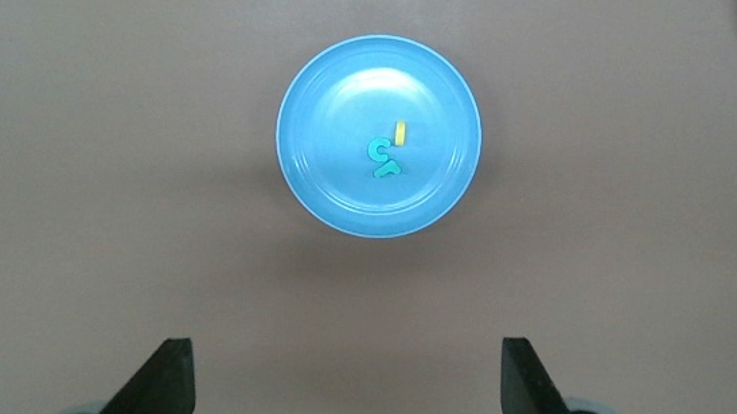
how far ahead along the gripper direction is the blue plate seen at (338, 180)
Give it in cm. Still 36.2 centimeters.
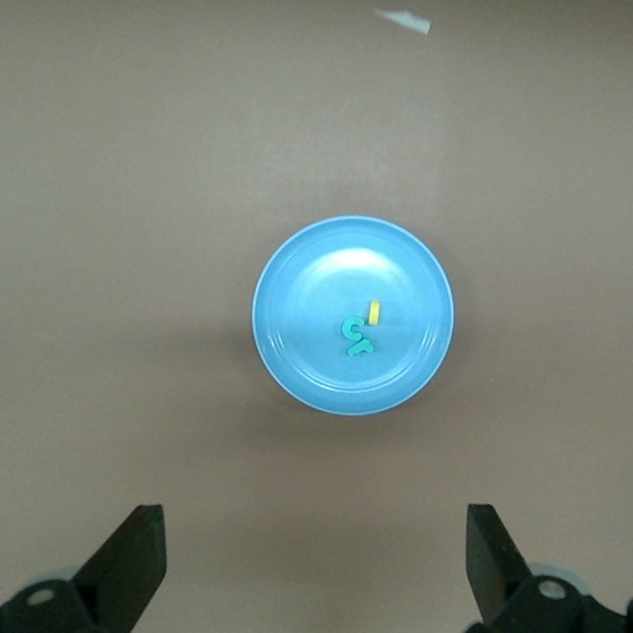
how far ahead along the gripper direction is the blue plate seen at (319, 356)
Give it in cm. Still 36.0 centimeters.
